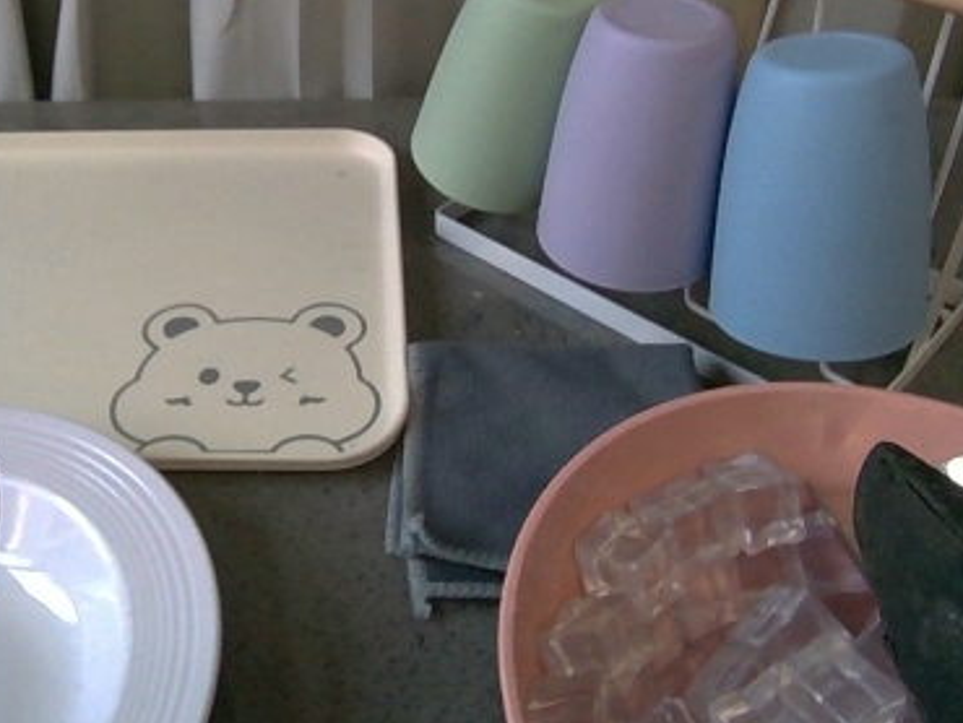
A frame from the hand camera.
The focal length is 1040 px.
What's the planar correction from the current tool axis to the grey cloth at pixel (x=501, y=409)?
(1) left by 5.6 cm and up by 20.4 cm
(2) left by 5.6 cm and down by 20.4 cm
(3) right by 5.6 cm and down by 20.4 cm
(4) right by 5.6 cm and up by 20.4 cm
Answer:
(3)
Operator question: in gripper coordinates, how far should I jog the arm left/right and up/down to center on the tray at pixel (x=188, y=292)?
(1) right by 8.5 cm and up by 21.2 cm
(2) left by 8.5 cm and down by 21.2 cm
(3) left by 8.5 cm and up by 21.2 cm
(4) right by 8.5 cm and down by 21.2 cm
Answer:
(2)
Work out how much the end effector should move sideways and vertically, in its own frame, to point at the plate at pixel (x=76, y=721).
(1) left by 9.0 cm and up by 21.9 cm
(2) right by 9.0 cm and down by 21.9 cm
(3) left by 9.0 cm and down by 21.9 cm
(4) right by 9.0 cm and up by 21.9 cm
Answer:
(3)
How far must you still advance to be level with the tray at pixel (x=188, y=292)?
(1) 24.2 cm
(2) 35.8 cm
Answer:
(2)
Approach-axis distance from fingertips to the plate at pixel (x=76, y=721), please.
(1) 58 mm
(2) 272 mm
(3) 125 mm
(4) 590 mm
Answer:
(3)
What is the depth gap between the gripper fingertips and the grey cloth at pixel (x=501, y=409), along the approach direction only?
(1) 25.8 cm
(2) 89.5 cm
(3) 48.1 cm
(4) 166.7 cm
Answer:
(1)
